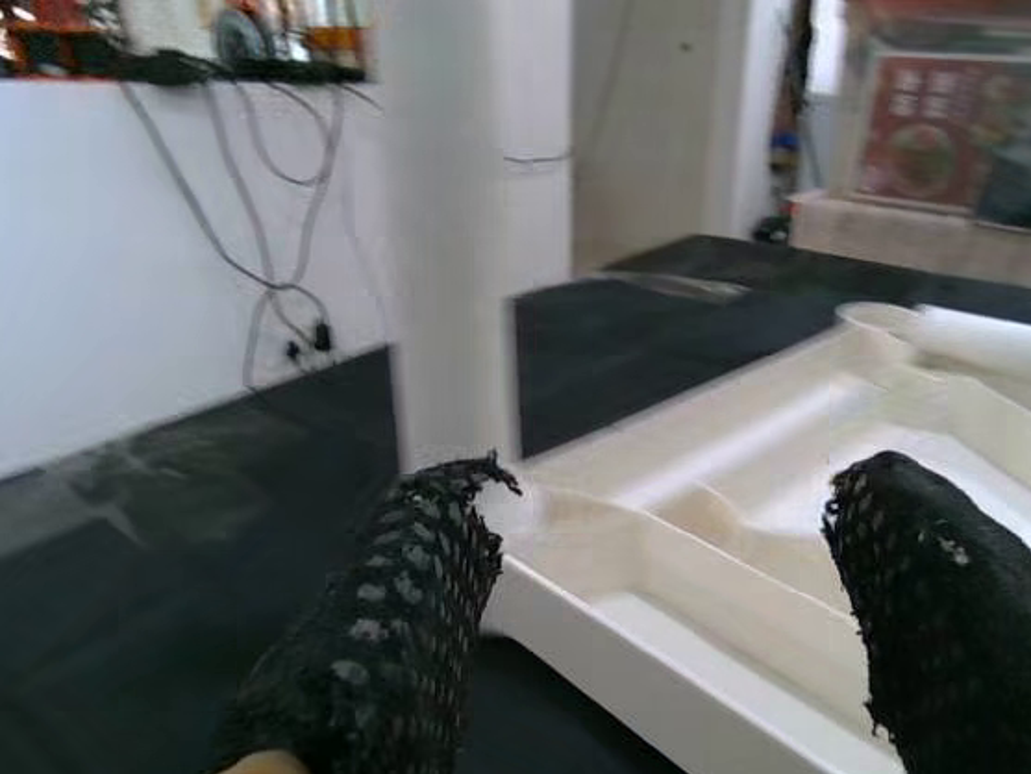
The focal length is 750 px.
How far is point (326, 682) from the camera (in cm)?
6.0
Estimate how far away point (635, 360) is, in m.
0.440
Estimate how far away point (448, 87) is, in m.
0.171
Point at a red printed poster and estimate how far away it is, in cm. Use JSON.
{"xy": [944, 110], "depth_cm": 91.4}
